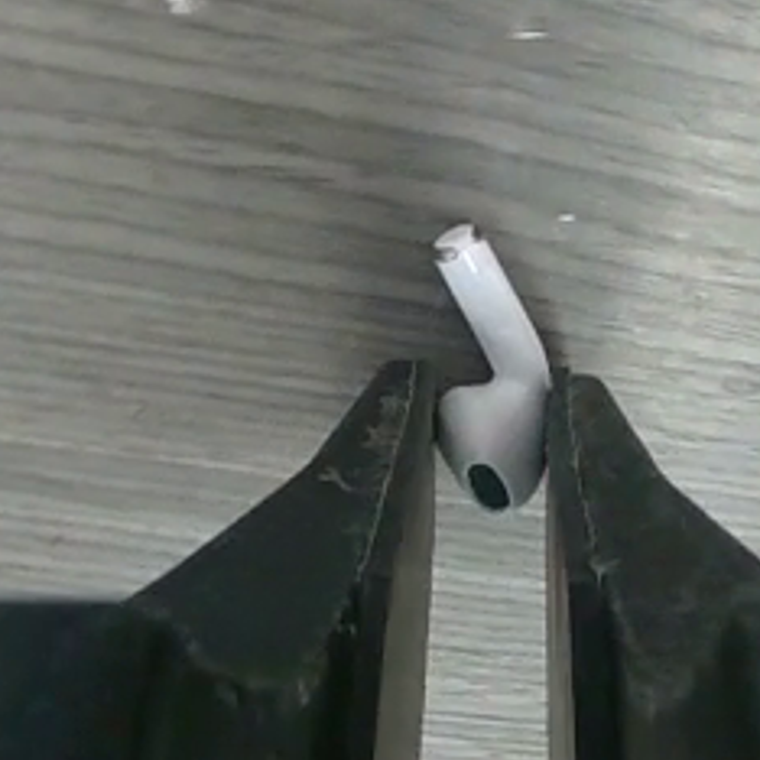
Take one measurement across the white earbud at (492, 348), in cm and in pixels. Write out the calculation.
True size ≈ 3.2 cm
Endpoints: (489, 240), (498, 510)
Apparent size = √((498 − 489)² + (510 − 240)²) = 270 px
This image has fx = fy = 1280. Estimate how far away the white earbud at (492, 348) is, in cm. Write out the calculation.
Distance = focal length × true size / apparent size = 1280 × 3.2 / 270 = 15.2 cm
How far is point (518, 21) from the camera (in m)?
0.14
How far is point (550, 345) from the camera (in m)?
0.15
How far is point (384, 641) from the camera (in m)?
0.08
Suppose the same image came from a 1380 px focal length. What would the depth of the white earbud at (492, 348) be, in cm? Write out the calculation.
Distance = focal length × true size / apparent size = 1380 × 3.2 / 270 = 16.4 cm
